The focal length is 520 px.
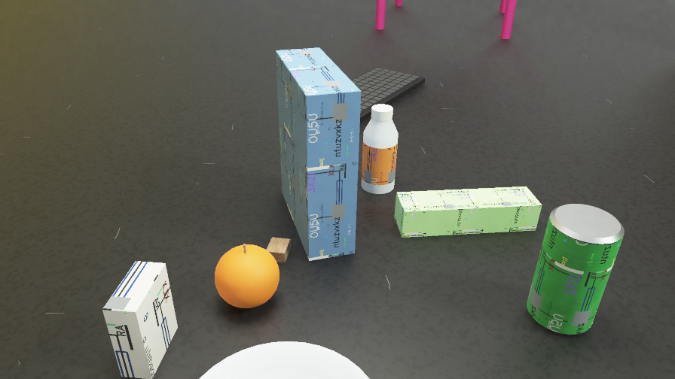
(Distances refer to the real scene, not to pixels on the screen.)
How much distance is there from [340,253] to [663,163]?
596 millimetres

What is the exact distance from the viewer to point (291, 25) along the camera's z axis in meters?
1.656

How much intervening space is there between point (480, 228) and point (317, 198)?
231 mm

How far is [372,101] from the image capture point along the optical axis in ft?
3.446

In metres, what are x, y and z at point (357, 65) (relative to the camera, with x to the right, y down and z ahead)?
(0.050, -0.309, 1.307)

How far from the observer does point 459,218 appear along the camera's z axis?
2.199 ft

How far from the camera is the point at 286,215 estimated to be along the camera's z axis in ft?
2.355

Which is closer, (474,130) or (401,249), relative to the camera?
(401,249)

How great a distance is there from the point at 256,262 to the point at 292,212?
17.3cm

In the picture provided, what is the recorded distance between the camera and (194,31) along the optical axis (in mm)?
1581

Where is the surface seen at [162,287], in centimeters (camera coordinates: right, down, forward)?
(-16.4, 9.2, 48.9)

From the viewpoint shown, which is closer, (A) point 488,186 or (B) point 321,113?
(B) point 321,113

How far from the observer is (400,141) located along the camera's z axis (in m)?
0.927

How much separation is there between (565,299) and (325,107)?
0.304 meters

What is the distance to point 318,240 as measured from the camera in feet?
2.032

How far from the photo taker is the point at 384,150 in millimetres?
735

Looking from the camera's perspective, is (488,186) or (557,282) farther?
(488,186)

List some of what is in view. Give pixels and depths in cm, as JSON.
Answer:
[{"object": "bottle", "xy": [380, 151], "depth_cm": 73.5}, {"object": "box", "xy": [466, 211], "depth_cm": 66.6}, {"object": "can", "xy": [573, 268], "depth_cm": 49.0}, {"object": "block", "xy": [279, 248], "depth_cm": 62.9}]
